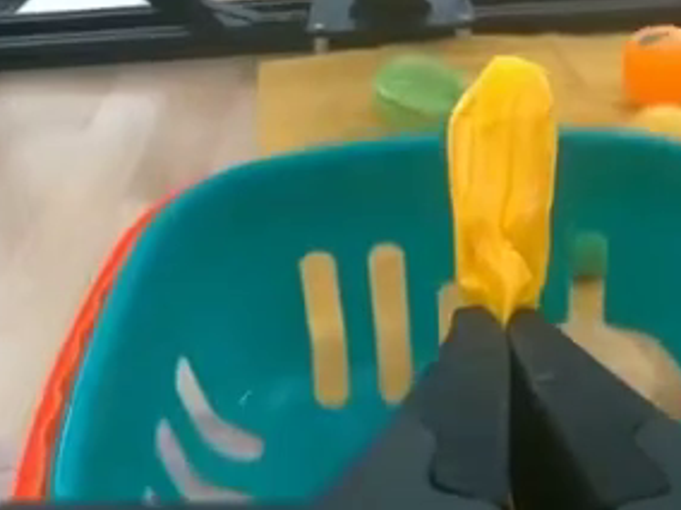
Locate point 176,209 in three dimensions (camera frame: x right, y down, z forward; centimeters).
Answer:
(-5.6, -1.6, 27.9)

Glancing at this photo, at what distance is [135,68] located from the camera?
2.033 feet

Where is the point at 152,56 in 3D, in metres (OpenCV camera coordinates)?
(-0.144, -0.154, 0.620)

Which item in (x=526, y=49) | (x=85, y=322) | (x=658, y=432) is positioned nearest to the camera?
(x=658, y=432)

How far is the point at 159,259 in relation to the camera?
10.66 inches

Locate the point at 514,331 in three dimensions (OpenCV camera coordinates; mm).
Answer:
(22, 10, 98)

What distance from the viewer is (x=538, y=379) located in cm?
8.2

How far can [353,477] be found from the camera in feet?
0.211

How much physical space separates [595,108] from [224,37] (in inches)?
11.44

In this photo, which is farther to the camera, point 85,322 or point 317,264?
point 317,264

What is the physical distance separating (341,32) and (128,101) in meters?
0.162

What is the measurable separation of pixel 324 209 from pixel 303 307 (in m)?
0.042

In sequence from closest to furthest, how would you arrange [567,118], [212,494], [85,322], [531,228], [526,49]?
[531,228]
[85,322]
[212,494]
[567,118]
[526,49]

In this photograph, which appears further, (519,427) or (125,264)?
(125,264)

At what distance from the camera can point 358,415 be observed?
315 millimetres

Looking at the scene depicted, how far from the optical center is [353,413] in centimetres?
31.6

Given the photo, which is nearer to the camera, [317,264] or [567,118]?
[317,264]

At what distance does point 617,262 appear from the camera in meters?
0.298

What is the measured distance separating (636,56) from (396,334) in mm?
269

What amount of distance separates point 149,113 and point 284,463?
0.330 metres

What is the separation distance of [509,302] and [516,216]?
0.046 ft

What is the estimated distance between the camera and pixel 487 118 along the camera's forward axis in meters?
0.121

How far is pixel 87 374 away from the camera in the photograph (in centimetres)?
22.4
